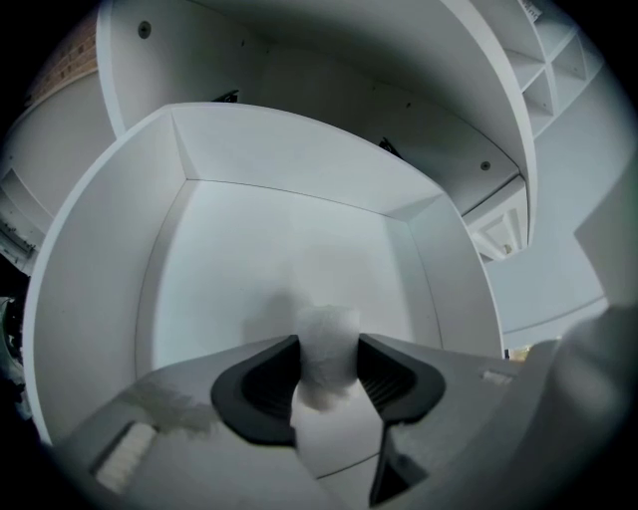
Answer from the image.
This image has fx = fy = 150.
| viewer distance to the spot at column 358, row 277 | 0.147 m. |
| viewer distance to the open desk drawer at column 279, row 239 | 0.131 m. |
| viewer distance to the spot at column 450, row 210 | 0.162 m. |
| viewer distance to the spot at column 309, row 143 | 0.108 m. |
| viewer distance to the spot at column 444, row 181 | 0.186 m. |
